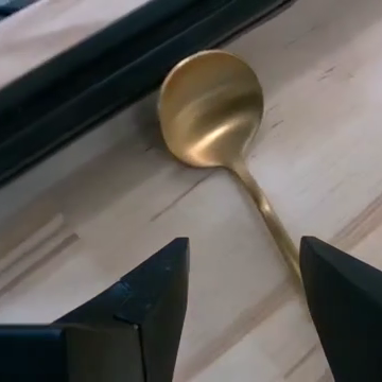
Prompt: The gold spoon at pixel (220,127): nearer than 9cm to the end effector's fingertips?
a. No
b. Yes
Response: b

